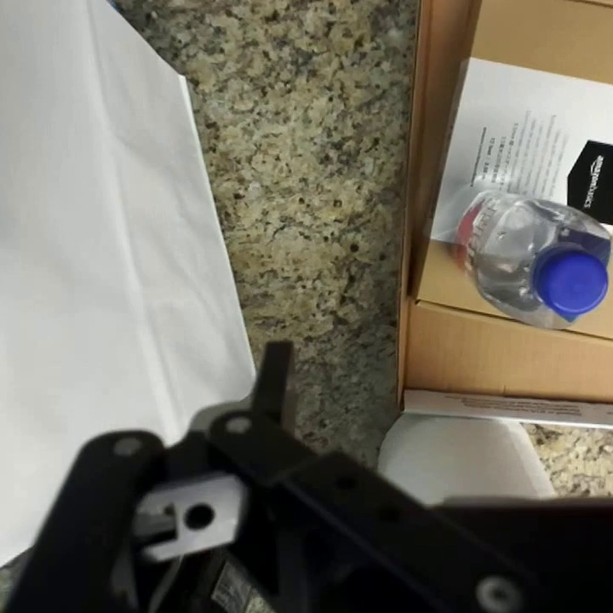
Suppose the picture is rotated 270 degrees counterclockwise. Is the white paper bag at pixel [24, 326] then in the top or bottom half?
=> Top
Pushing the white paper bag at pixel [24, 326] from its left side in the image, would it travel toward the edge or the middle of the photo?
=> The middle
